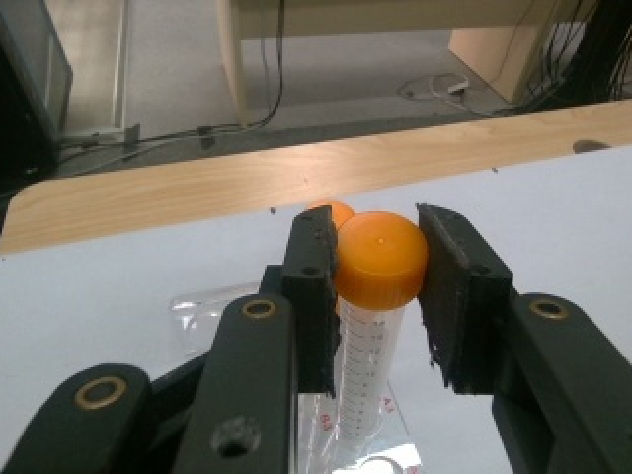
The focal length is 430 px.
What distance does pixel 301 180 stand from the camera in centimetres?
38.4

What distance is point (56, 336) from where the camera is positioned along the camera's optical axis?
0.821 ft

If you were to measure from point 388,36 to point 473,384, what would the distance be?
8.169ft

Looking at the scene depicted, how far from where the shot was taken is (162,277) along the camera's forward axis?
0.922ft

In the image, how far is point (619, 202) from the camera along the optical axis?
0.35 metres

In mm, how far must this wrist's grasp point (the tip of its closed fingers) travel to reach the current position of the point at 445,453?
154

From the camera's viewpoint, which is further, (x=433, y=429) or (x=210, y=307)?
(x=210, y=307)

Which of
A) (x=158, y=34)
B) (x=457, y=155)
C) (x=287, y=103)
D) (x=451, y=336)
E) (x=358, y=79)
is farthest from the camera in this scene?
(x=158, y=34)

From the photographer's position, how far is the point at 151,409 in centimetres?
6.1

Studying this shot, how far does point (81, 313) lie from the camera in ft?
0.86

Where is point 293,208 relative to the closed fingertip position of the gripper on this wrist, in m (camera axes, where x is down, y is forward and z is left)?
(-0.024, 0.218, 0.031)

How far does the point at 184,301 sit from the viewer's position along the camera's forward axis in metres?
0.27

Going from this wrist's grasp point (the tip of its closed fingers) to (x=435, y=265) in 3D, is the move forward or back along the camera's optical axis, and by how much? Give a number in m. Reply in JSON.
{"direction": "back", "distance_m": 0.018}

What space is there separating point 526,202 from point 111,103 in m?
1.74

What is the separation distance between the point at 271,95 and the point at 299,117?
0.17 meters

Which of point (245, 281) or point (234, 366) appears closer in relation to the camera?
point (234, 366)

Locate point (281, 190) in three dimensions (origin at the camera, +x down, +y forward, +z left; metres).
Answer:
(-0.040, 0.373, 0.029)

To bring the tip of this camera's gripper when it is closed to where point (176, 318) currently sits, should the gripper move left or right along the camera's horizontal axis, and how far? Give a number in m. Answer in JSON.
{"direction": "left", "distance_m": 0.097}

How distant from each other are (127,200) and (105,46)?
207.5cm

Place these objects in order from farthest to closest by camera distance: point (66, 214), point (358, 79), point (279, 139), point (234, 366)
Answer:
point (358, 79) → point (279, 139) → point (66, 214) → point (234, 366)

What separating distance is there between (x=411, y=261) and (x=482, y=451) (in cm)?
16.6

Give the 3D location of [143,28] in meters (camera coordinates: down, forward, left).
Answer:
(-1.067, 2.214, 0.882)

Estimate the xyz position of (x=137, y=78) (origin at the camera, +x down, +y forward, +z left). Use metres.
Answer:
(-0.680, 1.853, 0.762)

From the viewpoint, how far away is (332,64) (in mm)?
2021

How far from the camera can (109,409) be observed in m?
0.06

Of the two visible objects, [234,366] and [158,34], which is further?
[158,34]

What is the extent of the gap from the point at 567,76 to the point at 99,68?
1.86 metres
